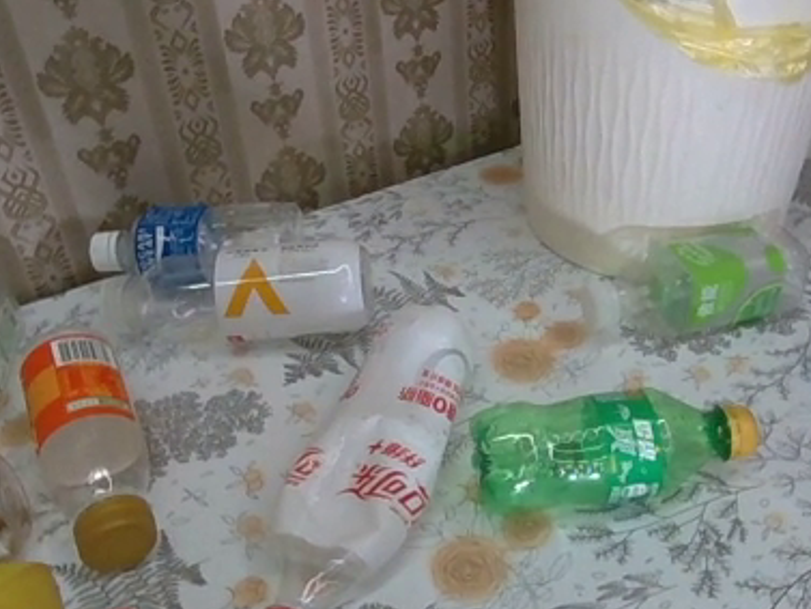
Suppose a gust pushed the green bottle seen at [607, 450] leftward in the camera's view. Would that bring it nearer to the white bottle seen at [353, 498] side to side?
1: yes 2: no
-> 1
Using only one horizontal arrow key, which one, right or left, walks a crosshair from the white bottle seen at [353, 498] onto the green bottle seen at [607, 450]?
1: left 2: right
-> 2
